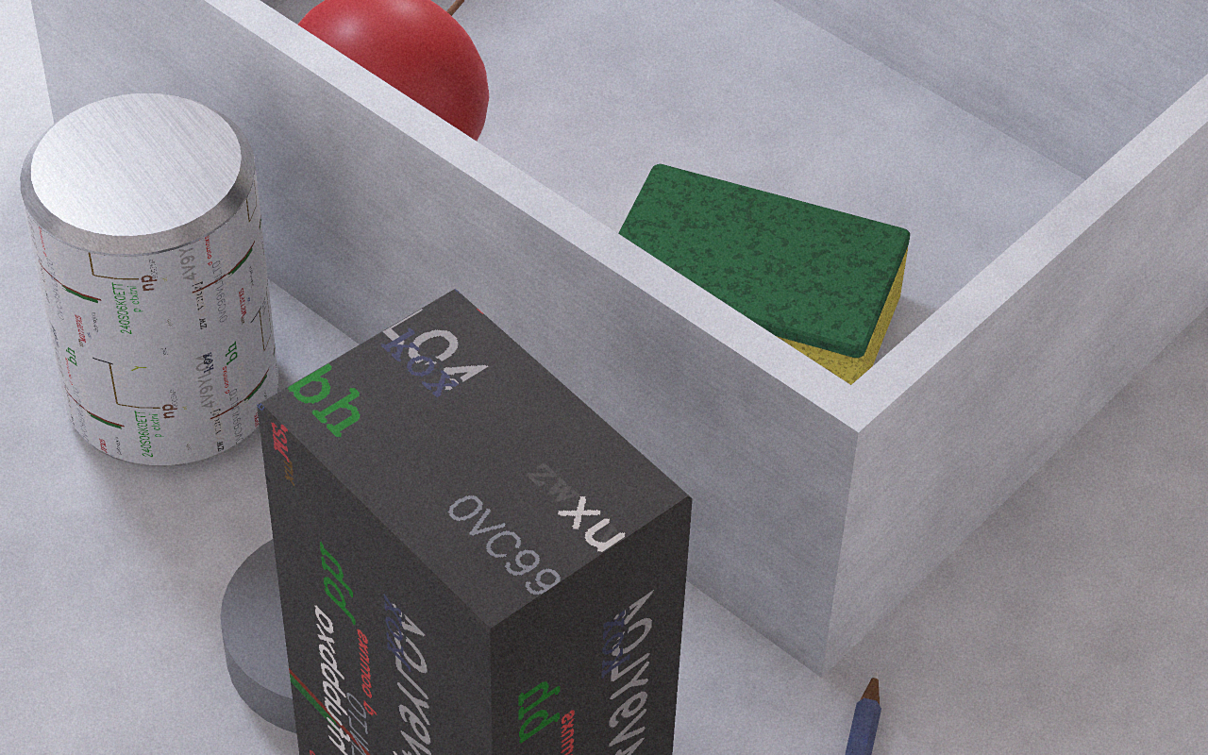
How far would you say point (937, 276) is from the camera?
0.913 m

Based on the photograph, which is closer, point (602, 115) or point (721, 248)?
point (721, 248)

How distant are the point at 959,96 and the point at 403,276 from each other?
0.844 ft

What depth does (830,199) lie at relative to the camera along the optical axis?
0.939m

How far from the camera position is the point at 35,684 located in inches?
30.98

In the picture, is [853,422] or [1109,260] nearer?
[853,422]

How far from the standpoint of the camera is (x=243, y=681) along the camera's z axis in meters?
0.774

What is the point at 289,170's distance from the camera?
0.852 meters

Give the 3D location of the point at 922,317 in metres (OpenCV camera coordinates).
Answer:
(0.115, -0.022, 0.899)

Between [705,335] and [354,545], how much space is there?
6.02 inches

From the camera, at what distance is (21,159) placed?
0.948 metres

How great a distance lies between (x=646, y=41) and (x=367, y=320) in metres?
0.196

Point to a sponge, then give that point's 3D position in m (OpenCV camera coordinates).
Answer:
(778, 262), at (0.061, -0.040, 0.868)

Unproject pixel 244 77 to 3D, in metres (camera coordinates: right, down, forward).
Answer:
(-0.121, -0.101, 0.837)

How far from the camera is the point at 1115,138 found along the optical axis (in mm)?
926

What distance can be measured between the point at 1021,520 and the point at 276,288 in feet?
0.918

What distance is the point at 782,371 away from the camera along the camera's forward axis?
72.2 cm

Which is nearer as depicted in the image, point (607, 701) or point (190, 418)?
point (607, 701)
